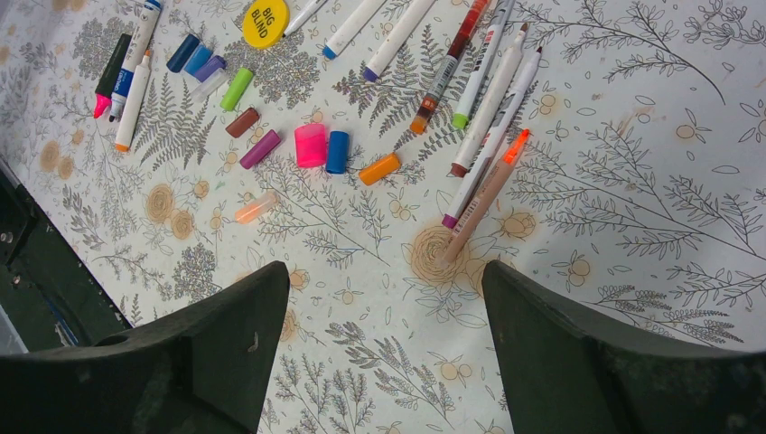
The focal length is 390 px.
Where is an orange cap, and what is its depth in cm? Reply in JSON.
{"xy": [387, 165], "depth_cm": 28.5}
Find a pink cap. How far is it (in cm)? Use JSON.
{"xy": [310, 135], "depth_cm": 30.8}
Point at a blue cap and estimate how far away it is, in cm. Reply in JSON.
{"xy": [339, 137], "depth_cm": 29.9}
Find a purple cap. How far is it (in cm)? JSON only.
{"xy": [266, 144], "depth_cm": 32.9}
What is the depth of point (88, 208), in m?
0.432
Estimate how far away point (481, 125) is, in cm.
25.9
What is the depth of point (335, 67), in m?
0.324
